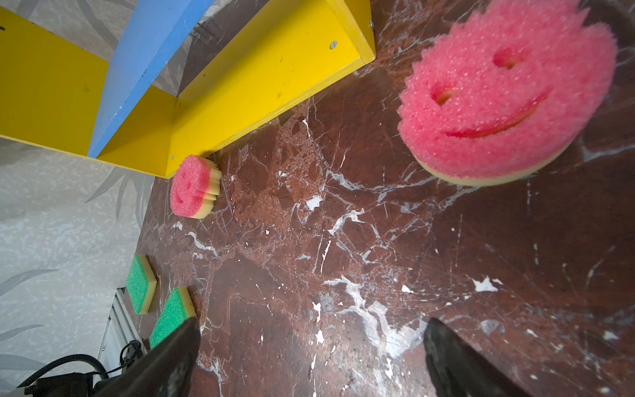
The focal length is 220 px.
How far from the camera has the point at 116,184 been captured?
592 mm

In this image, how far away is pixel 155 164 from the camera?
503 millimetres

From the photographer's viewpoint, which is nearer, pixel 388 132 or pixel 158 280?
pixel 388 132

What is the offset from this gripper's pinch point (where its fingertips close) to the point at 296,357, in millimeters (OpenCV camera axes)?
(-12, 98, 131)

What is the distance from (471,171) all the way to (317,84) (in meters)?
0.191

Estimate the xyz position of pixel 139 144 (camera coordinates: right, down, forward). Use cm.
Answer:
(-36.5, -11.3, 48.1)

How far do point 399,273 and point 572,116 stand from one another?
0.426 feet

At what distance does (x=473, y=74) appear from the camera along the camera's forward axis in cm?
13.9

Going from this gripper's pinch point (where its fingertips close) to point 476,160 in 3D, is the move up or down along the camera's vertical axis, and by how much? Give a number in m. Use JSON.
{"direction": "up", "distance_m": 0.072}

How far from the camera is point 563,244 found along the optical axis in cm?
12.9

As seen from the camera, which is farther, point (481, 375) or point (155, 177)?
point (155, 177)

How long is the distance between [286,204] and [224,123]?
20.7cm

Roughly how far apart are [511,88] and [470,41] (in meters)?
0.042

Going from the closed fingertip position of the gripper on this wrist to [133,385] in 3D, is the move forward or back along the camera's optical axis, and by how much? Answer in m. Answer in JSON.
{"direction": "back", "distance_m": 0.033}

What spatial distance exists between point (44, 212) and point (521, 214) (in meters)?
0.821

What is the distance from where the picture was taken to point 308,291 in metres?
0.231

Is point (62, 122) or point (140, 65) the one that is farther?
point (62, 122)

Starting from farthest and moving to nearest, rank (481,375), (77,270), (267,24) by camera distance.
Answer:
(77,270) → (267,24) → (481,375)

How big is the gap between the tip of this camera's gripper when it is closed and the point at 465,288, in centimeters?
12.3

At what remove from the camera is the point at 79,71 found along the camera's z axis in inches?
16.75

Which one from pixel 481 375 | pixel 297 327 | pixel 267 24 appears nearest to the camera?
pixel 481 375

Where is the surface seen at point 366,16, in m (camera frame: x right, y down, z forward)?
(0.058, -0.175, 0.227)

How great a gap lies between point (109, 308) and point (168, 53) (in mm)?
717

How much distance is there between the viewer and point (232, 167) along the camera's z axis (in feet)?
1.198

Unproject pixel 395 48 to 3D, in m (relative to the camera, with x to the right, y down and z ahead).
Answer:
(0.084, -0.140, 0.219)

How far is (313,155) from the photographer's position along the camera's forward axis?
260 millimetres

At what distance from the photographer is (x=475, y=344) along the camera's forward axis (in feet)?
0.474
